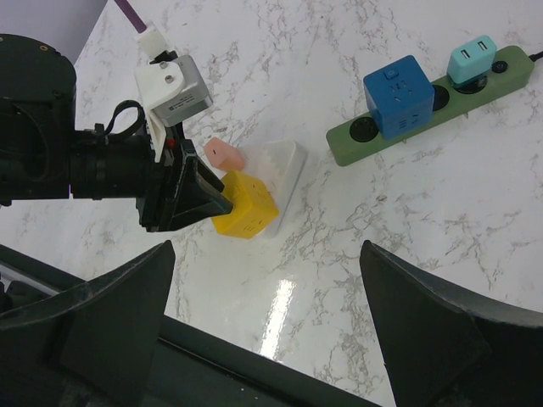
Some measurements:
Q: Checking: how far is the blue cube at pixel (397, 95) from my camera right now?
A: Its depth is about 14.0 inches.
Q: How far away from the viewer does the power strip at pixel (356, 136) sit?
A: 16.7 inches, roughly.
Q: Which of the teal plug at pixel (472, 58) and the spot at (463, 347) is at the greater distance from the camera?
A: The teal plug at pixel (472, 58) is the farther one.
Q: If you measured straight from the spot at (316, 77) to the blue cube at pixel (397, 95) with a ruler, what would you get?
A: ~7.4 inches
Q: Is it the case that the spot at (299, 176) lies farther from the camera than the spot at (166, 34)? Answer yes or no.
A: No
